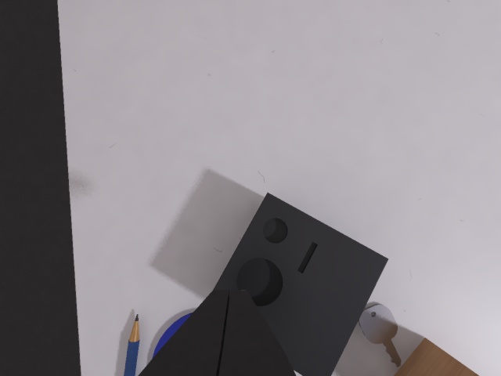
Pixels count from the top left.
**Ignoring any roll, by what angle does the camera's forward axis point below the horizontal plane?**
82°.

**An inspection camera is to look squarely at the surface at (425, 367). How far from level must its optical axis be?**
0°.

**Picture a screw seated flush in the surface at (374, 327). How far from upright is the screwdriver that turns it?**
0°.

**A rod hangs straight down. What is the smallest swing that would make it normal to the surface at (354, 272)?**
0°.

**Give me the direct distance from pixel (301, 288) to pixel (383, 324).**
8.7 cm.

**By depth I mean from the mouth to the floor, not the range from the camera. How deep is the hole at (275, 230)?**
0.6 cm.

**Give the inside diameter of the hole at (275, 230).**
1.7 cm.

